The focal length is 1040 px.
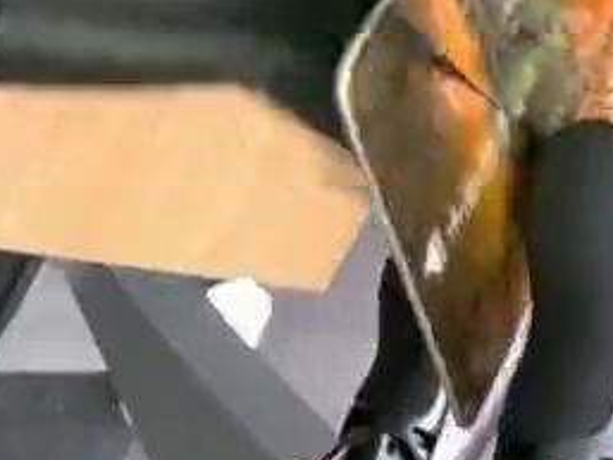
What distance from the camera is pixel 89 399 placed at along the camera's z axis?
2147 millimetres

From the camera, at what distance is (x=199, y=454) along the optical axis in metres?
1.639

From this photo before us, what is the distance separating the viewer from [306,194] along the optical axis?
77.6cm

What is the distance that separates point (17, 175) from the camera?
57.1 centimetres

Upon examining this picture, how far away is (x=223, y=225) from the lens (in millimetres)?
722

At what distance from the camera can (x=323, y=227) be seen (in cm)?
81.4

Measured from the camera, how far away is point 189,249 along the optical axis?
708 mm

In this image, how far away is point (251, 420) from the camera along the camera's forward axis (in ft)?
5.330
